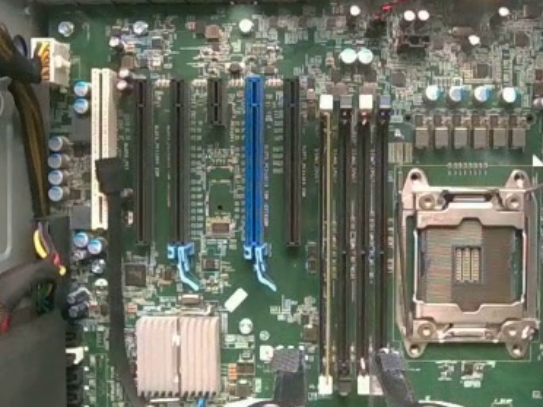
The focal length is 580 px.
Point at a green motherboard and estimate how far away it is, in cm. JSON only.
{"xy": [514, 41], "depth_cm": 31.5}
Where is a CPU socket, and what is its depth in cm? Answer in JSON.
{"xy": [466, 276], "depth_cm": 31.5}
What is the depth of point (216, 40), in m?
0.319
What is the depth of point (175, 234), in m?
0.312
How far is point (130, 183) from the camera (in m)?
0.321
